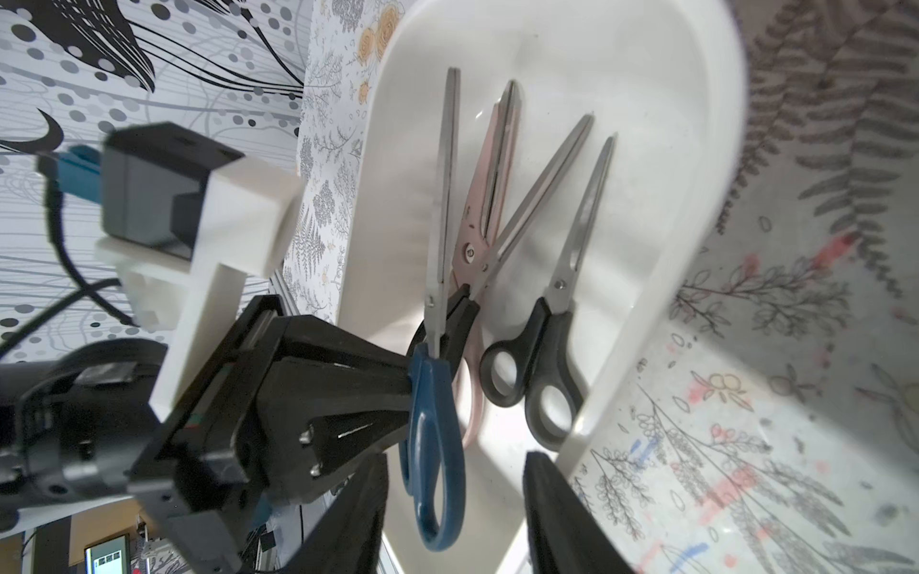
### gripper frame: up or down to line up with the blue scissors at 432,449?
down

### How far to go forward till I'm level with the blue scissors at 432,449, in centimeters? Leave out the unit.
2.2

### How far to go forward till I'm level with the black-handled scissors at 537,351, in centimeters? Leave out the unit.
7.1

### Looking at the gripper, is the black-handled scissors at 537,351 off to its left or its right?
right

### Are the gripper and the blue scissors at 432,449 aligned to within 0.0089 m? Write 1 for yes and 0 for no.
0

